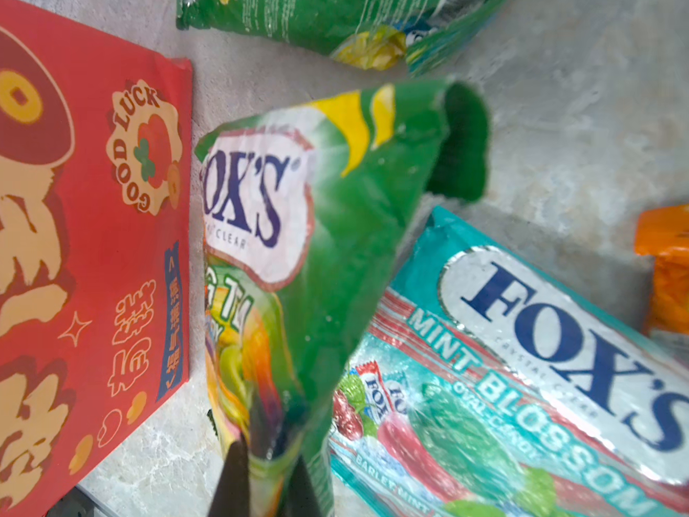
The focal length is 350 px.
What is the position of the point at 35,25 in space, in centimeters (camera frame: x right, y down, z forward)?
(-10.0, -7.2, 9.6)

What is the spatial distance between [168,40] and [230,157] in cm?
15.9

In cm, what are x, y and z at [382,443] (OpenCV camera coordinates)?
(1.7, 9.0, 19.2)

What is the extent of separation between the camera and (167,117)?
16.1 centimetres

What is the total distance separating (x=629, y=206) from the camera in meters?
0.167

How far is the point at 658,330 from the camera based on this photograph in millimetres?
164

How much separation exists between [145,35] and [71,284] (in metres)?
0.159

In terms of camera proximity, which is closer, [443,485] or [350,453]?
[443,485]

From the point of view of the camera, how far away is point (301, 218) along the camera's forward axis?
0.231 ft

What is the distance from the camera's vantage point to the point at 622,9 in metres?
0.153

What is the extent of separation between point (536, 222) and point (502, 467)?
3.85 inches

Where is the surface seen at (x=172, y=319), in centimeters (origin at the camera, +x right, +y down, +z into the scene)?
(-10.4, 3.5, 19.6)

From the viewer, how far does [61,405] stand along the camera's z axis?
4.90 inches

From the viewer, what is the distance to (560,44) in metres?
0.159

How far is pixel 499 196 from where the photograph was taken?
0.176 m

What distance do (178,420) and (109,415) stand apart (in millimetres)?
113

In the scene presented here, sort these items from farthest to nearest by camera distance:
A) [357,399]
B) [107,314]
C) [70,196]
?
[357,399], [107,314], [70,196]

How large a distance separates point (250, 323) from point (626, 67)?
0.164 meters

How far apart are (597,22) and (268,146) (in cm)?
14.3

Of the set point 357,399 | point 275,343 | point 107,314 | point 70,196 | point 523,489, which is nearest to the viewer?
point 275,343

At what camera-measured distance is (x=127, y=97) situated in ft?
0.441
